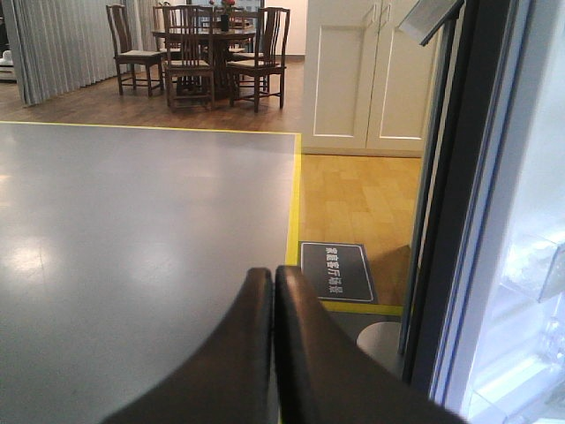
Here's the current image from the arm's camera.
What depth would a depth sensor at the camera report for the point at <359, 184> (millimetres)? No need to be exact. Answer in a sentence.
The z-distance from the camera to the point at <359, 184> is 2766 millimeters.
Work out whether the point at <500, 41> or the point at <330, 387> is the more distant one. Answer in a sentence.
Of the point at <500, 41> and the point at <330, 387>, the one sitting further away is the point at <500, 41>.
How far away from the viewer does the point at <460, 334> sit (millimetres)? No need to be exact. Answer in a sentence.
The camera is separated from the point at <460, 334> by 624 millimeters.
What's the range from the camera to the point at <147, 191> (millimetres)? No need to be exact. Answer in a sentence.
The camera sees the point at <147, 191> at a depth of 2597 millimeters.
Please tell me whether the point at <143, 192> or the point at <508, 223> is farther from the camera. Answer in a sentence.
Of the point at <143, 192> and the point at <508, 223>, the camera is farther from the point at <143, 192>.
